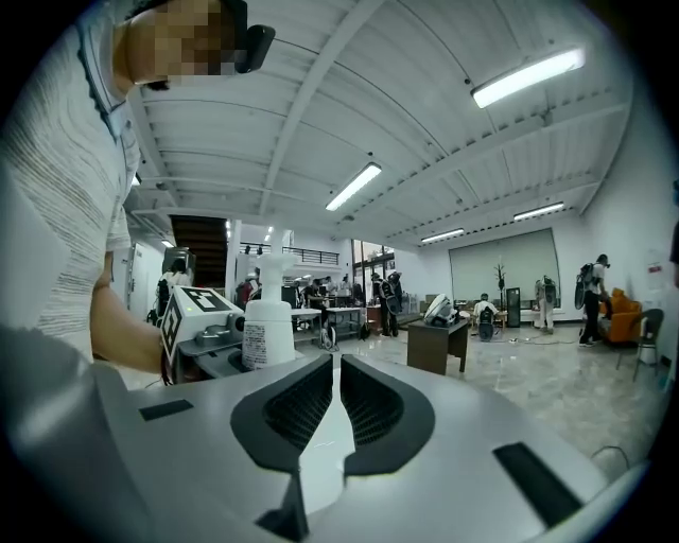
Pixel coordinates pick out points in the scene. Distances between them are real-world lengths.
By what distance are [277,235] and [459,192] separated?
12.082 ft

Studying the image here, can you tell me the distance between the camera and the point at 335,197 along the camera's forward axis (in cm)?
229.7

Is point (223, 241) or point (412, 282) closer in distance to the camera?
point (223, 241)

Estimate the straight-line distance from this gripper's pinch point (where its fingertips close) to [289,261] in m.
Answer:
0.11

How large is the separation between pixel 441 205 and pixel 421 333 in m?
2.83

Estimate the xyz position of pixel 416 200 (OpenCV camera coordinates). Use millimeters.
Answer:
(1603, -1517, 2806)

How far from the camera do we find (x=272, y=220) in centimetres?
309.9

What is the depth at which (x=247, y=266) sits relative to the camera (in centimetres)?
372.1

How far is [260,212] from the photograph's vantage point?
2.83 meters

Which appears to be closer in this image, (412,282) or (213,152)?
(213,152)

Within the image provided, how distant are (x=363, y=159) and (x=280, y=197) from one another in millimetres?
1649

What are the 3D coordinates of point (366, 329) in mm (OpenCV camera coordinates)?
(765, 1291, 3824)

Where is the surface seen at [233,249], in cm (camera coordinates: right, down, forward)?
(-207.8, -56.4, 293.2)

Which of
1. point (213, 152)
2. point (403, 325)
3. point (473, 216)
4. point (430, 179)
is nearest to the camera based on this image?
point (213, 152)

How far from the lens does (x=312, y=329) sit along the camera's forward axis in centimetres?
358.9

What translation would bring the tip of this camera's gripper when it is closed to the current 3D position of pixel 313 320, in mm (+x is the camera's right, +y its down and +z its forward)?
(-508, 961, 3525)

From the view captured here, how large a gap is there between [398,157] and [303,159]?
4.204 feet

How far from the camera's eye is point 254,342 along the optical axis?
0.442 ft

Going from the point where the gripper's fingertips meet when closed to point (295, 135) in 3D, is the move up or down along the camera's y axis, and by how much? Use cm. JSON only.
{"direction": "up", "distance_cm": 170.2}

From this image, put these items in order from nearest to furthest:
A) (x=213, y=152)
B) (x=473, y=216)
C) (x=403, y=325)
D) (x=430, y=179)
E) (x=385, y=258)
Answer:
(x=213, y=152) → (x=430, y=179) → (x=473, y=216) → (x=403, y=325) → (x=385, y=258)

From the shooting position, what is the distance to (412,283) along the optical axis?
5.24 m

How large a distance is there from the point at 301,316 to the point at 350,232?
2.50m

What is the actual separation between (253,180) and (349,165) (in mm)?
1534

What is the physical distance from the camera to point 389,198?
2577mm

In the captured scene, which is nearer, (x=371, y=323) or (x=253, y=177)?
(x=253, y=177)

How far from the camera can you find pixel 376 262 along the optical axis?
17.327ft

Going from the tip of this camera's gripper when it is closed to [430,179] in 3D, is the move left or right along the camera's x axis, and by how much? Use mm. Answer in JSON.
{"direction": "right", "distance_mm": 1374}
